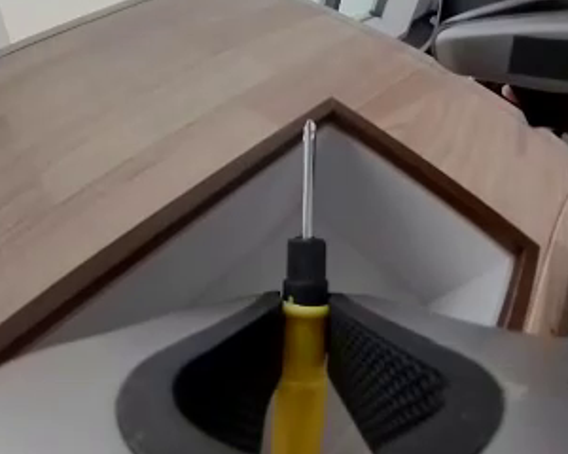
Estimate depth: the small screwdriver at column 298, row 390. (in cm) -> Somewhere near 11.6 centimetres.
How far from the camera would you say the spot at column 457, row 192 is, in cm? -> Roughly 11.7 centimetres from the viewpoint.
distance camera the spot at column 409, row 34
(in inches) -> Maybe 77.7 inches.
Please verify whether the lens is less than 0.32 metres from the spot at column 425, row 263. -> Yes
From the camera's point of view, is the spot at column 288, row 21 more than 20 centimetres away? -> Yes
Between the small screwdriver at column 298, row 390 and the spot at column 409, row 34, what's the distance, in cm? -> Best guess: 275.4 centimetres.
